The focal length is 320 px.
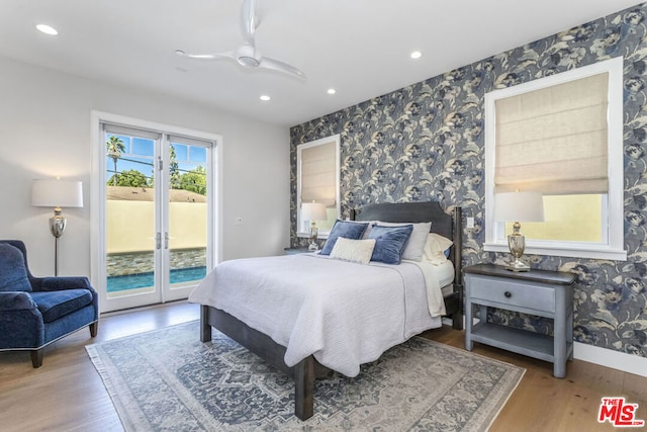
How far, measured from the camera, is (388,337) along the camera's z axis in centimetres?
237

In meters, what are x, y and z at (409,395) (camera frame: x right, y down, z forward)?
(0.59, 1.23, 2.16)

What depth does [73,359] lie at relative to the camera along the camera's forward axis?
8.84ft

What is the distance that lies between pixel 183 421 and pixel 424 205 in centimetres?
308

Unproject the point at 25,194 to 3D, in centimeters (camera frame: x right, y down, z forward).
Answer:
(-322, -23, 341)

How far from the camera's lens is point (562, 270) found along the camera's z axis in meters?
2.80

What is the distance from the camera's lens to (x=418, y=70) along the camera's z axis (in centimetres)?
358

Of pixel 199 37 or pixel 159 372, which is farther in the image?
pixel 199 37

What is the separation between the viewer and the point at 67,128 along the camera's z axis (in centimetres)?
366

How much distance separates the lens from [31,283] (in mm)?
3121

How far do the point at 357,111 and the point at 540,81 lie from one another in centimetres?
232

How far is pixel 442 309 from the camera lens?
9.70 ft

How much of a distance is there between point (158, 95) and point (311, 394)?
4.23m

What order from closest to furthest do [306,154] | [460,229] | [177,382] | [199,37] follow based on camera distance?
[177,382]
[199,37]
[460,229]
[306,154]

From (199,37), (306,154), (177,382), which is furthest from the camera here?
(306,154)

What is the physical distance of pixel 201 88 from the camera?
4070 mm

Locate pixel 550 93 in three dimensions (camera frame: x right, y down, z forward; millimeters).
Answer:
(2100, -1132, 2916)

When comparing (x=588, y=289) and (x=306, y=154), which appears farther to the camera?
(x=306, y=154)

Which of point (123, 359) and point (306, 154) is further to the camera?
point (306, 154)

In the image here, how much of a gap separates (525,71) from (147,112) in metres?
4.48

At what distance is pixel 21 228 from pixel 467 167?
16.0ft

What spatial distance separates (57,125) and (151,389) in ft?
10.5

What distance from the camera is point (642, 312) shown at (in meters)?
2.45
